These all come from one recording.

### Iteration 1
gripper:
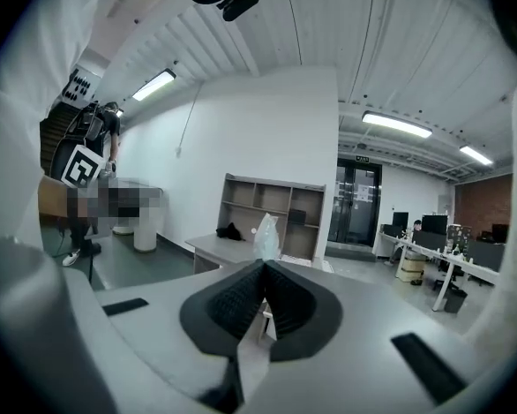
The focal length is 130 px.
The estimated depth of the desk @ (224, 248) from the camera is 1005 mm.

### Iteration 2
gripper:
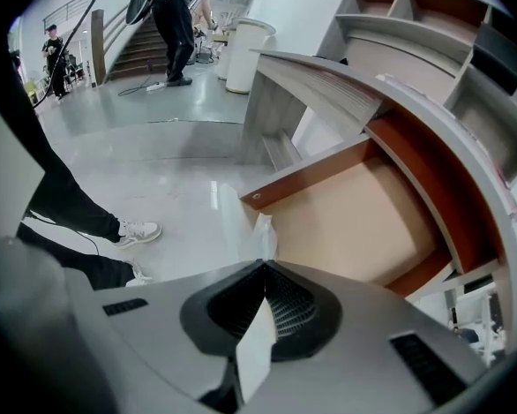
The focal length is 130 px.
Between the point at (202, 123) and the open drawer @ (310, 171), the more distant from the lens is the point at (202, 123).
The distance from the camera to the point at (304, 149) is 818 mm.
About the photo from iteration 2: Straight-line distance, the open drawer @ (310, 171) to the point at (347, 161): 65 mm.
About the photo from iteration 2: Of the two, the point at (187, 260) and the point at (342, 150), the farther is the point at (187, 260).
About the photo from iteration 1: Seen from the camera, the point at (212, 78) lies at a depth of 1567 mm.
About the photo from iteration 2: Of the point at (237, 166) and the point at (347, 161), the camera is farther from the point at (237, 166).
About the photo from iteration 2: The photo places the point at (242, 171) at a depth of 921 mm.
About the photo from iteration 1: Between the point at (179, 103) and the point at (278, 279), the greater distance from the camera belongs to the point at (179, 103).
